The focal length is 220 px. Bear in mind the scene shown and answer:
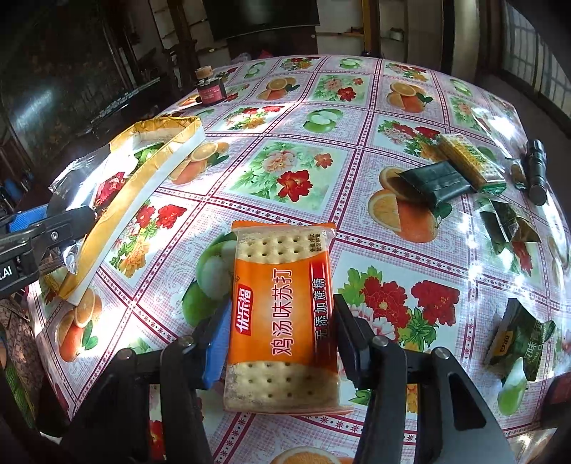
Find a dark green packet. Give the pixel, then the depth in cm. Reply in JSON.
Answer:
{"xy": [433, 183], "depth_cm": 16.2}

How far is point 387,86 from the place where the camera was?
0.277 meters

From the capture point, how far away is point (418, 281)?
0.423 feet

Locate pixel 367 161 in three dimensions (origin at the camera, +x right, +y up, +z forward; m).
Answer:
(0.086, 0.081, 0.202)

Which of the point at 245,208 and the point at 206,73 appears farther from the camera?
the point at 206,73

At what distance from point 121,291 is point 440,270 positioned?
262 mm

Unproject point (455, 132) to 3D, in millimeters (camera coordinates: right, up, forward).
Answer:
(251, 158, 216)

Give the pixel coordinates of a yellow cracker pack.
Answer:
(468, 160)

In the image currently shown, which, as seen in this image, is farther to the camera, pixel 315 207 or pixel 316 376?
pixel 315 207

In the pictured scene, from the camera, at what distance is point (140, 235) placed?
0.191 meters

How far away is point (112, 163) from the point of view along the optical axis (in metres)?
0.289

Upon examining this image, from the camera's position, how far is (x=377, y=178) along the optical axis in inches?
7.38

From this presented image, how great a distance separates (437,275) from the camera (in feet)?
0.420

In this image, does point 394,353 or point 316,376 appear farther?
point 316,376

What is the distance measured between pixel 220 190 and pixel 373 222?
0.473ft

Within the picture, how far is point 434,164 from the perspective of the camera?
0.584 ft

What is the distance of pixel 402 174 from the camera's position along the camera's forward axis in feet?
0.587

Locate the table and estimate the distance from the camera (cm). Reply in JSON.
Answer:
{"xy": [357, 118], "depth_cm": 26.0}

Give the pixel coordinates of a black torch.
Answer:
[537, 171]

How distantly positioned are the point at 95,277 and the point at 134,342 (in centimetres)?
10.5

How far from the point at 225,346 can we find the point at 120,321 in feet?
0.398
